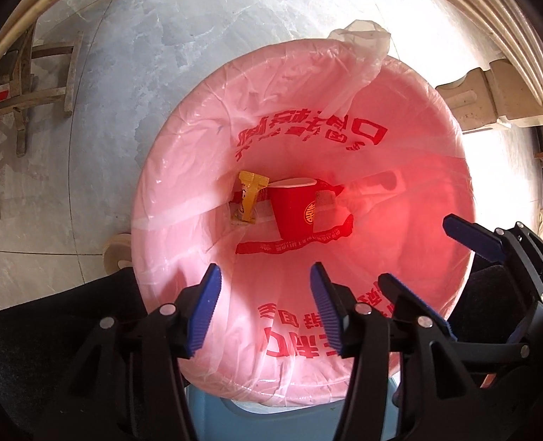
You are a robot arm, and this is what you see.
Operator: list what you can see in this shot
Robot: A bin with a pink plastic bag in it, a red paper cup, a small yellow wrapper, black gripper fingers, a tiled floor and some wooden furniture parts.
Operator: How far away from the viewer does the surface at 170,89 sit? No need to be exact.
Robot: 323 mm
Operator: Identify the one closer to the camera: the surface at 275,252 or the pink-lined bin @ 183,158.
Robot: The pink-lined bin @ 183,158
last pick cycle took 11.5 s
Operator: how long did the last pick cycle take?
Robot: The last pick cycle took 11.5 s.
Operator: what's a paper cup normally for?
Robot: It's normally used for holding a drink.
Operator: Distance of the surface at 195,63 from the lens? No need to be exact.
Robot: 321 mm
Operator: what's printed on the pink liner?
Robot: Red characters
